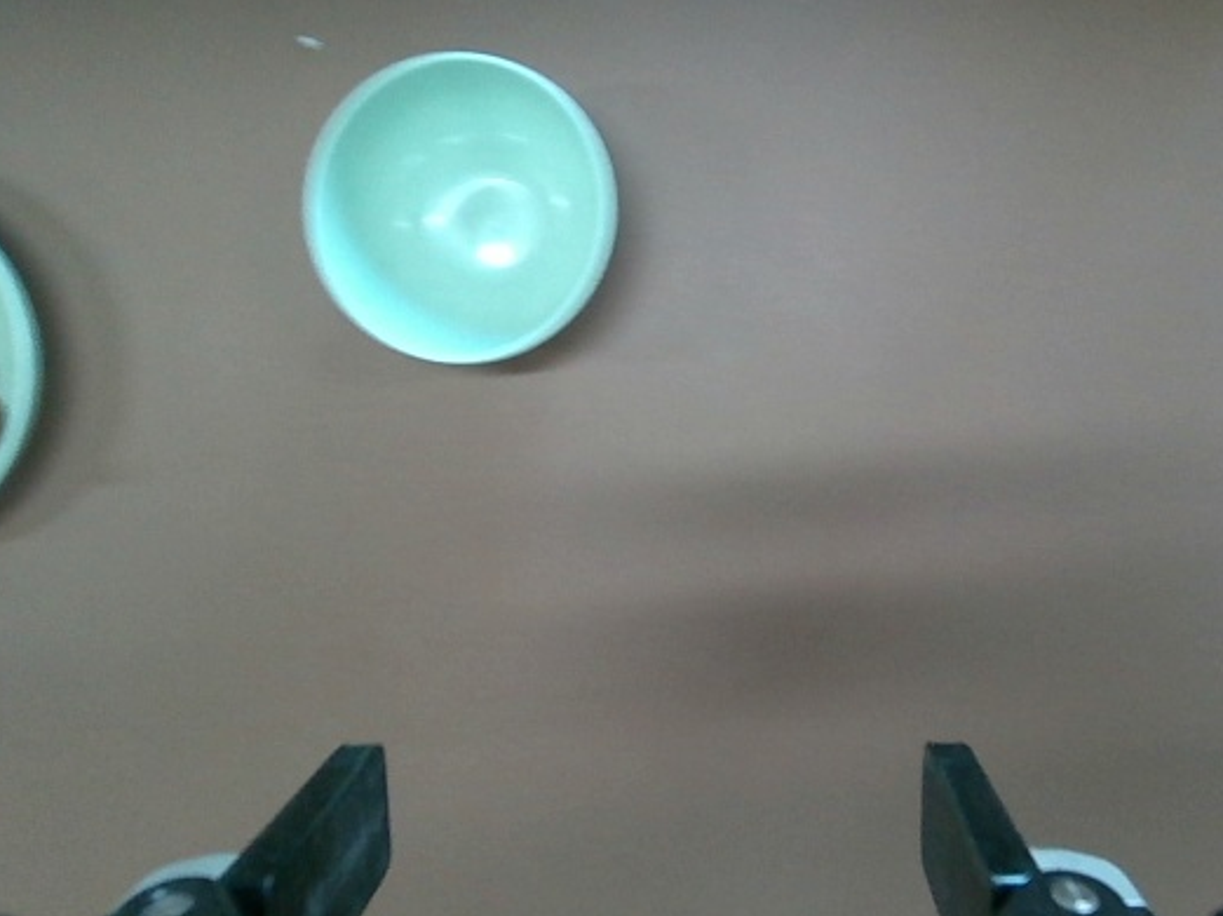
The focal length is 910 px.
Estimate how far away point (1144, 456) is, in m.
0.441
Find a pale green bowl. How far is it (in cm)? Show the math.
Pixel: (458, 179)
Edges: (306, 207), (616, 207)
Size in the image = 616 - 306 = 310 px
Real size ≈ 14.0 cm
Distance from the camera = focal length * real size / size in the image = 910 * 14.0 / 310 = 41.1 cm
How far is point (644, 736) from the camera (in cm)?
46.6
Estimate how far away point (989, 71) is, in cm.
43.3
